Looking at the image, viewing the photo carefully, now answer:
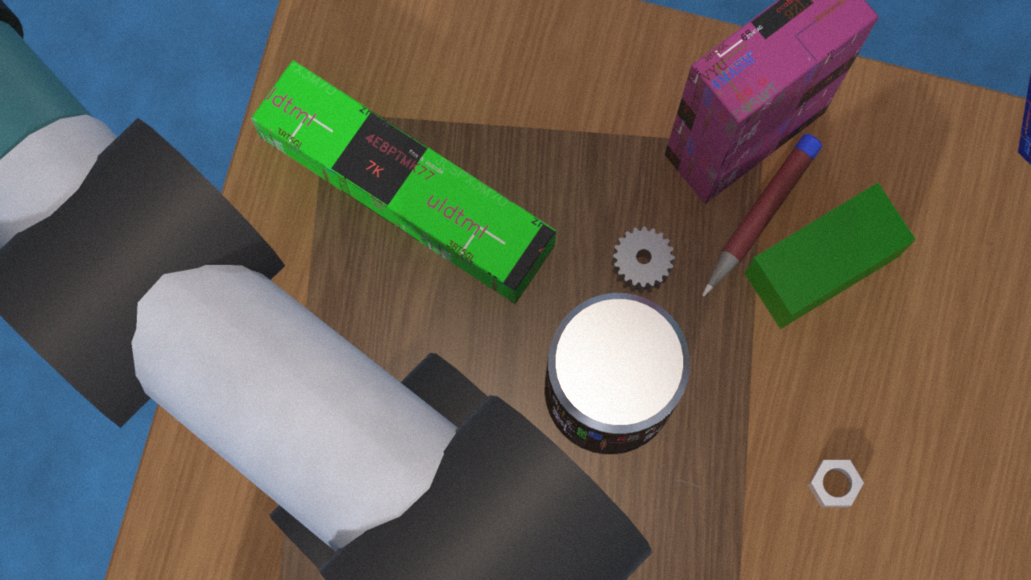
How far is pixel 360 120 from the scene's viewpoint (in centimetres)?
110.8

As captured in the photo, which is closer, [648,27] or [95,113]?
[648,27]

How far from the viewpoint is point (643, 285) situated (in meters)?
1.11

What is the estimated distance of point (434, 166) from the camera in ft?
3.62

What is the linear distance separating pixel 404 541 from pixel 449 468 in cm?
3.8

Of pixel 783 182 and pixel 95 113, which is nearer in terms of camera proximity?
pixel 783 182

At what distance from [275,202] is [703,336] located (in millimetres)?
261

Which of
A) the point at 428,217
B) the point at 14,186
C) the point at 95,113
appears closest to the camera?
the point at 14,186

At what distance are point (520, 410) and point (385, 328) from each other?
0.300 ft

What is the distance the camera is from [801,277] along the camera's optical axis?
1.09 metres

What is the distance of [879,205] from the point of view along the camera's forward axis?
109.5cm

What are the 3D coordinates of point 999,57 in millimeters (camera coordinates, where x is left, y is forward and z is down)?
(-487, 1967, -234)

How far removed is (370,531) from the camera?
2.783 ft

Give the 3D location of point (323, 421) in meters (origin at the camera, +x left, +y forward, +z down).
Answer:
(0.085, 0.861, 0.058)

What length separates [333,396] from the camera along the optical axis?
2.841 ft

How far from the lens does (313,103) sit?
1.11 meters

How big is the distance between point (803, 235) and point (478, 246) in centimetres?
18.2

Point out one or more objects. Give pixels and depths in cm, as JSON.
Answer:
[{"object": "block", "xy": [829, 255], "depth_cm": 108.9}, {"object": "nut", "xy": [850, 478], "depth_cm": 110.0}]
